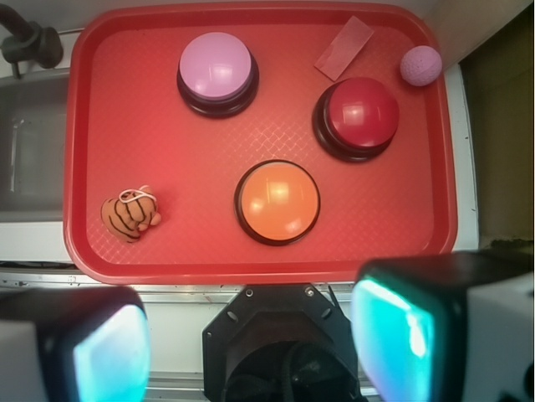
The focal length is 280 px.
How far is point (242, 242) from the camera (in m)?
0.291
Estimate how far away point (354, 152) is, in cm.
28.7
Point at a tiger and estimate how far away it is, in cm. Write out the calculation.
Location: (131, 216)
Opposite edges: (109, 228), (155, 197)
Size in the image = √((155 − 109)² + (228 − 197)²) = 55 px
Actual size ≈ 5.4 cm
Distance from the camera = focal length × actual size ÷ size in the image = 280 × 5.4 ÷ 55 = 27.5 cm
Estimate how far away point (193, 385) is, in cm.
28.0
